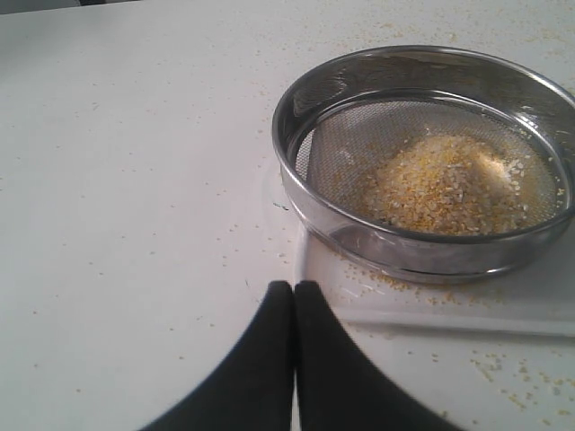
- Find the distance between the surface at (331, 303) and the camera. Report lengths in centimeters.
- It's 26.5 centimeters away.
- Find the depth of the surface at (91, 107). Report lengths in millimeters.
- Looks like 466 millimeters.
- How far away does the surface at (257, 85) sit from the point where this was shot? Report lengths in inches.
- That's 18.3 inches.
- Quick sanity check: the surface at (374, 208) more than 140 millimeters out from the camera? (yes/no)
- Yes
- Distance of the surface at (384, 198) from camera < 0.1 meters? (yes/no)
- No
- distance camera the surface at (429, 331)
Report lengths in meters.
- Somewhere near 0.249 meters.
